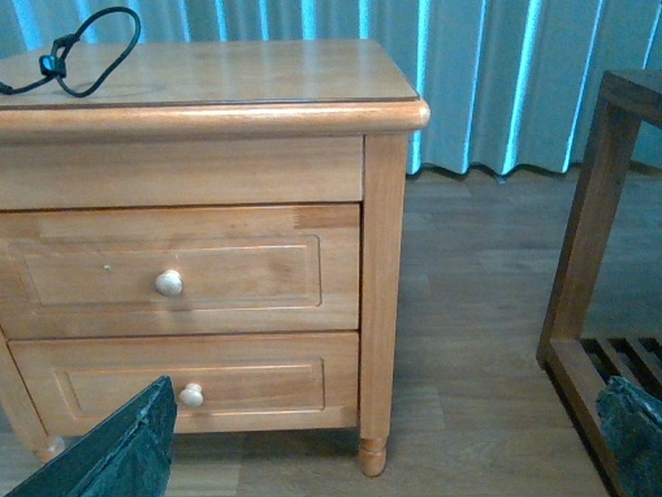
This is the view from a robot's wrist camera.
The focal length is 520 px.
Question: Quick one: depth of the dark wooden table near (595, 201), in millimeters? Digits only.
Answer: 699

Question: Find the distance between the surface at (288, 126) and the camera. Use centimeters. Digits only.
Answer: 42.6

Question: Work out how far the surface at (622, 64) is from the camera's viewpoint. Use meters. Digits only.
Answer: 1.425

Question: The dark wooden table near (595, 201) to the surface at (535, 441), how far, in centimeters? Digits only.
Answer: 34.7

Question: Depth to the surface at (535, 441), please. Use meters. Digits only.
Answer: 0.720

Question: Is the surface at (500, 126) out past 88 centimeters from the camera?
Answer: yes

